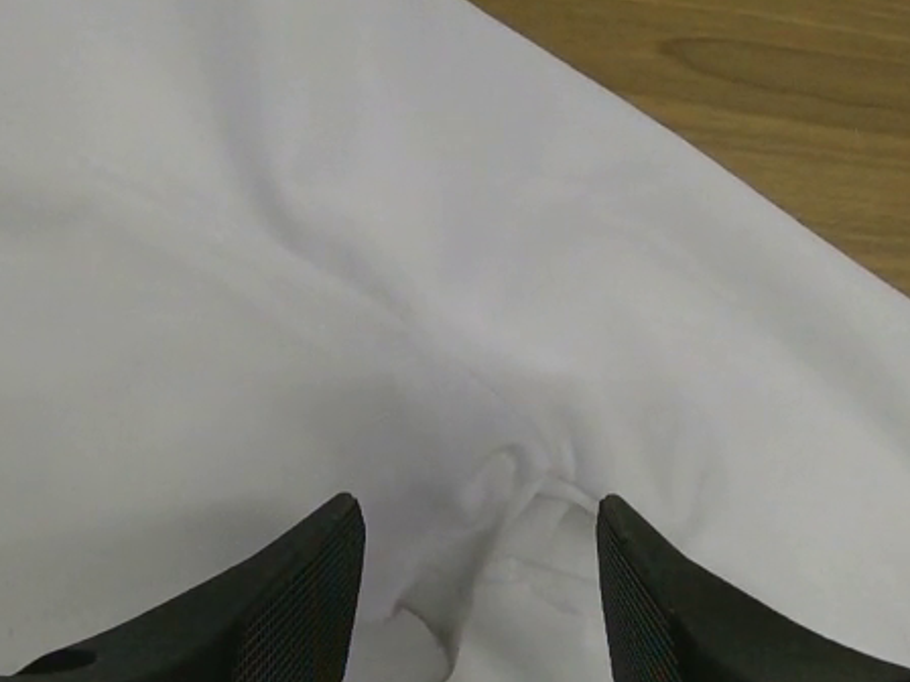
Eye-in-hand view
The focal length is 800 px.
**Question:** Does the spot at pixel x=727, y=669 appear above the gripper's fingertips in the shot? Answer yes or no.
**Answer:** No

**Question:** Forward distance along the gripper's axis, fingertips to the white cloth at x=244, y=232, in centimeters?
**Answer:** 6.8 cm

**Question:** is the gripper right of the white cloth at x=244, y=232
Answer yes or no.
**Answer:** Yes

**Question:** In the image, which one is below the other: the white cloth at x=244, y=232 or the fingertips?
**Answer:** The fingertips

